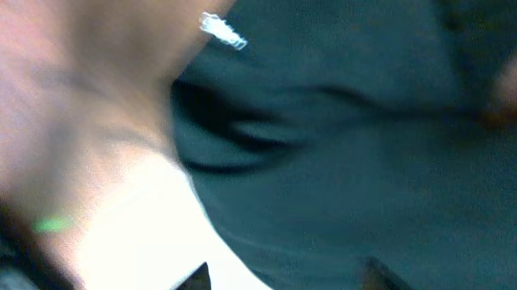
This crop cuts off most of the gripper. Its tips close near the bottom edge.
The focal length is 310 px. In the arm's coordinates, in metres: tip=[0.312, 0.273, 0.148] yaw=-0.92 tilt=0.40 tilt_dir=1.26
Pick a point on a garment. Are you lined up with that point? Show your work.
Garment: at (347, 165)
Spot straight below the gripper: (332, 194)
Offset right in the picture ≈ 0.012 m
Offset up in the picture ≈ 0.024 m
Picture right, in the arm's axes = (cos(yaw), sin(yaw)) = (cos(-0.92), sin(-0.92)) = (0.606, -0.796)
Picture up, in the arm's axes = (-sin(yaw), cos(yaw)) = (0.796, 0.606)
Move = offset right × picture right + offset up × picture up = 0.012 × (0.606, -0.796) + 0.024 × (0.796, 0.606) = (0.026, 0.005) m
Goal = tip + move = (0.312, 0.273) + (0.026, 0.005) = (0.338, 0.278) m
Length of the move = √(0.026² + 0.005²) = 0.026 m
Lined up (within 0.02 m)? 0.026 ≥ 0.02, so no
